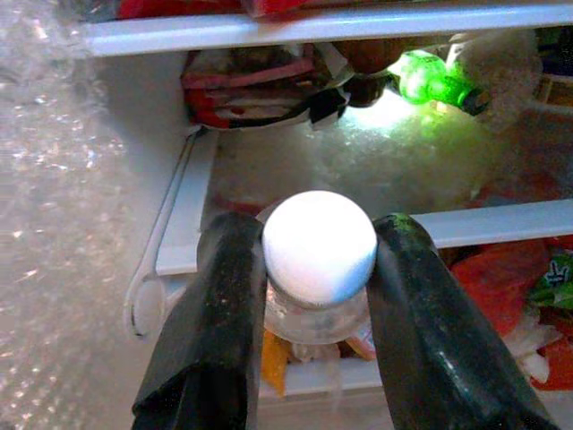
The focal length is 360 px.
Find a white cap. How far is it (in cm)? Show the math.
Pixel: (319, 236)
Opposite edges: (319, 191), (319, 305)
Apparent span = 305 − 191 = 114 px
True span ≈ 2.9 cm
Depth = focal length × true span ÷ apparent span = 360 × 2.9 ÷ 114 = 9.2 cm
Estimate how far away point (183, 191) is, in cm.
34.3
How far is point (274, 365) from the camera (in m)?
0.404
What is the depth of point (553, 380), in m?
0.378
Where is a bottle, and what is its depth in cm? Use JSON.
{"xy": [423, 78], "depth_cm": 47.8}
